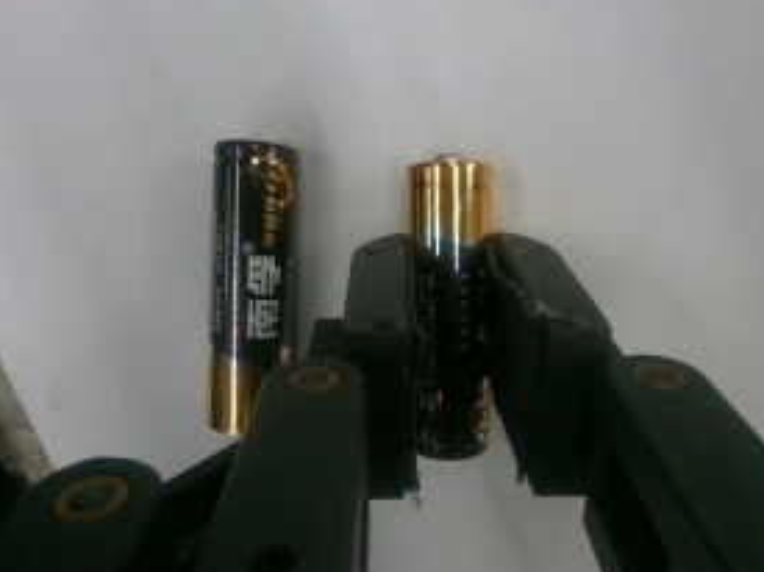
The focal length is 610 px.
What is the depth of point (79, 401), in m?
0.12
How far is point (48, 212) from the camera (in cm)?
11.4
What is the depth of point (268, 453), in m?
0.06
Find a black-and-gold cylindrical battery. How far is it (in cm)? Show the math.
Location: (256, 167)
Endpoints: (213, 286), (294, 289)
Size in the image = sqrt((294 - 213)^2 + (289 - 286)^2) = 81 px
Real size: about 1.3 cm
Depth = focal length * real size / size in the image = 610 * 1.3 / 81 = 9.8 cm
